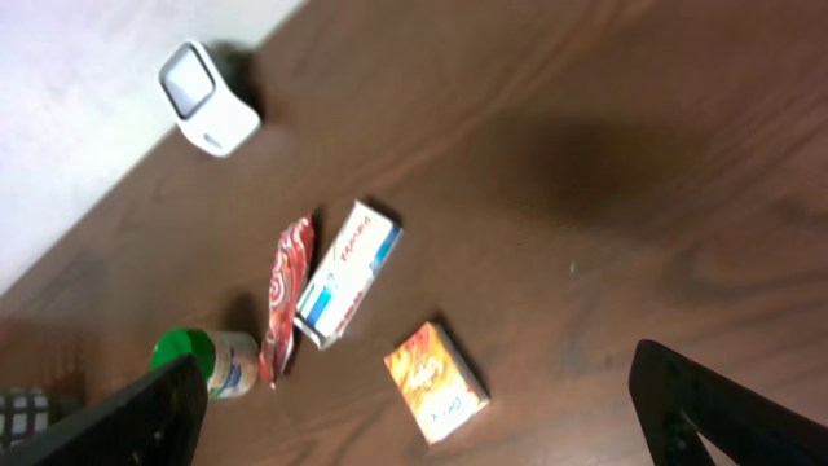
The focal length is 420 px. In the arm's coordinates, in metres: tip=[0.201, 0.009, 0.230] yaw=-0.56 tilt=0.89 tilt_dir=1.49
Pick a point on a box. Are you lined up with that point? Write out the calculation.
Box: pixel (355, 258)
Where the gripper would land if lowered vertically: (580, 379)
Offset right in the image ≈ -0.175 m
Offset up in the image ≈ 0.102 m
Image right, in the arm's axes = (cos(yaw), sin(yaw)) = (cos(-0.56), sin(-0.56)) = (0.847, -0.531)
Image up, in the arm's axes = (-sin(yaw), cos(yaw)) = (0.531, 0.847)
Move = offset right · image right + offset up · image up = -0.175 · (0.847, -0.531) + 0.102 · (0.531, 0.847) = (-0.094, 0.179) m
Target = tip + move = (0.201, 0.009) + (-0.094, 0.179) = (0.107, 0.188) m
Distance to move = √((-0.094)² + 0.179²) = 0.202 m
Lined up (within 0.02 m)? 0.202 ≥ 0.02, so no
